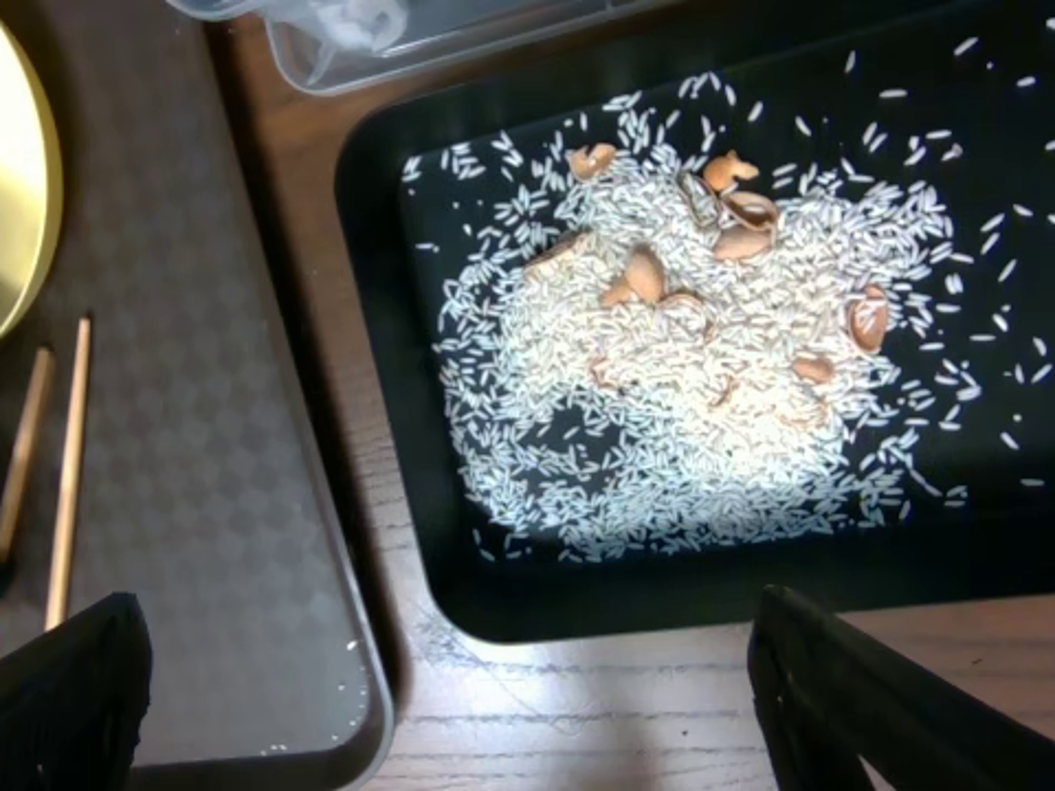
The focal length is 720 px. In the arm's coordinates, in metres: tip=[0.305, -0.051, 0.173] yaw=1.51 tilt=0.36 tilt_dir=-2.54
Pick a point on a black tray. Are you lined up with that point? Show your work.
Black tray: at (1045, 539)
Where the gripper would land: (545, 416)
Error right in the image ≈ 0.163 m
Error up in the image ≈ -0.031 m
Image right, in the arm's axes = (cos(yaw), sin(yaw)) = (cos(1.51), sin(1.51)) = (0.061, 0.998)
Image up, in the arm's axes = (-sin(yaw), cos(yaw)) = (-0.998, 0.061)
Move = error right · image right + error up · image up = 0.163 · (0.061, 0.998) + (-0.031) · (-0.998, 0.061) = (0.041, 0.161) m
Goal = tip + move = (0.305, -0.051) + (0.041, 0.161) = (0.346, 0.110) m
Length of the move = √(0.041² + 0.161²) = 0.166 m
Lined up (within 0.02 m)? 0.166 ≥ 0.02, so no
